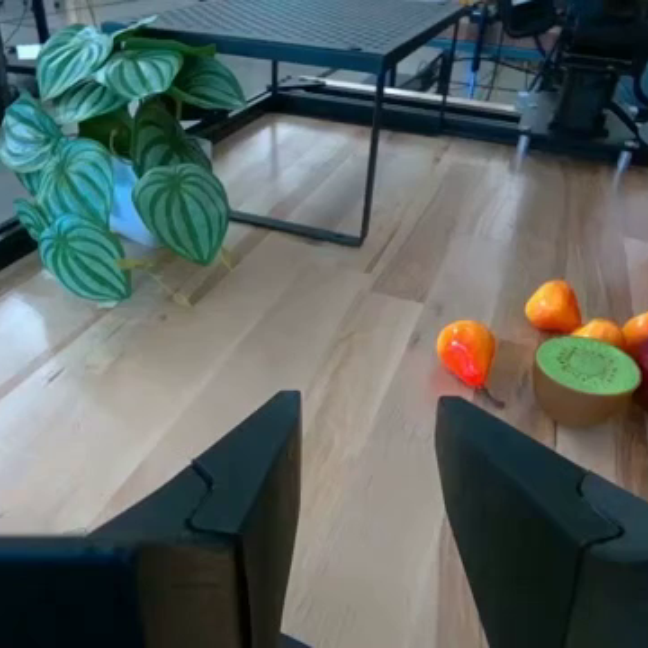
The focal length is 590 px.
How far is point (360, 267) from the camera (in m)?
0.426
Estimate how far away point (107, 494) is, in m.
0.251
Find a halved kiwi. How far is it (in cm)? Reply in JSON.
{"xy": [585, 371], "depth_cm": 28.5}
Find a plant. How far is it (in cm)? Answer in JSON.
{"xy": [121, 80], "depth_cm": 35.5}
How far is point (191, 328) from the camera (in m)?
0.354
